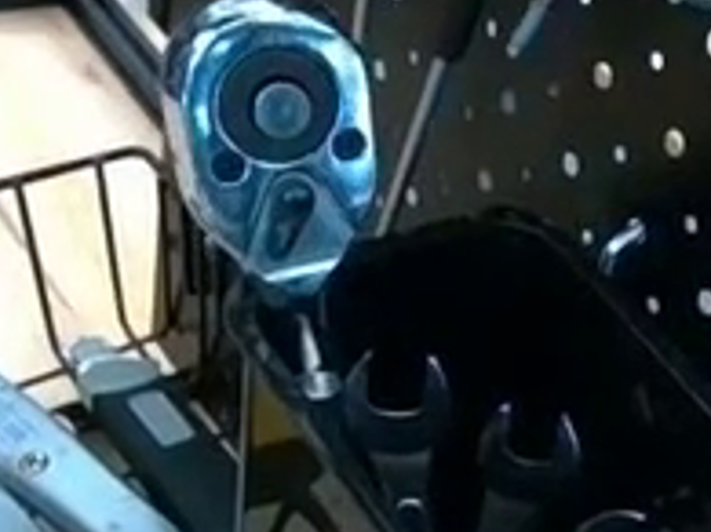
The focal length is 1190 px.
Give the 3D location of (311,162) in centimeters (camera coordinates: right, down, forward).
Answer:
(-0.6, -1.7, 21.4)

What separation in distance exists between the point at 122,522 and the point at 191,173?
0.251m

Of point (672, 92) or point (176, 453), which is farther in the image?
point (176, 453)

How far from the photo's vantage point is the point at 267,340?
0.753 ft

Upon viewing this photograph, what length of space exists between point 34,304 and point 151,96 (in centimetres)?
16.6

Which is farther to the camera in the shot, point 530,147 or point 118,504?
point 118,504

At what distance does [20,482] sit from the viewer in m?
0.444

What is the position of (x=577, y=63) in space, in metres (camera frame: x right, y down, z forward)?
(0.049, -0.044, 0.258)

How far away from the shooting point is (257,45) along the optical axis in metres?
0.206

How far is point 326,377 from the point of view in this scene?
0.230 meters

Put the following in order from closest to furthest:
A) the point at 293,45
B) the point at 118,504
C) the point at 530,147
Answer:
the point at 293,45 < the point at 530,147 < the point at 118,504

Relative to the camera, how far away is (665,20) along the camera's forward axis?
23.3 centimetres

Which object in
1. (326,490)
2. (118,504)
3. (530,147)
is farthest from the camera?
(118,504)

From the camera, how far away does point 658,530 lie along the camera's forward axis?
22.7 centimetres

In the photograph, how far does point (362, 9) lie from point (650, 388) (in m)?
0.139

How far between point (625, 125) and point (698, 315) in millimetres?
43

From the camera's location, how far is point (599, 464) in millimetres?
250

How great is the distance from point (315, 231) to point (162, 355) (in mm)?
313

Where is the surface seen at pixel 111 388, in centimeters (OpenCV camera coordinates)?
(-9.0, 4.8, 48.1)

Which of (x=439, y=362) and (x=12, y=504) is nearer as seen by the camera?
(x=439, y=362)

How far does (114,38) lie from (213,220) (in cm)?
53.6

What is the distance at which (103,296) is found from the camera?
59.1 centimetres

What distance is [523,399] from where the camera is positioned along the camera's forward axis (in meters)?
0.259
